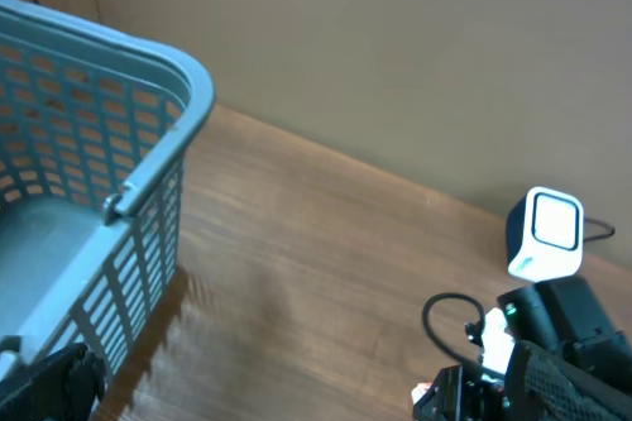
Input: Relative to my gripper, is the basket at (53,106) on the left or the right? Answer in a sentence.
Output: The lateral correction needed for the basket is to the left.
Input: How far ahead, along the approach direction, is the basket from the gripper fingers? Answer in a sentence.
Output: Moving straight along its axis, the tool tip reaches the level of the basket after 355 mm.
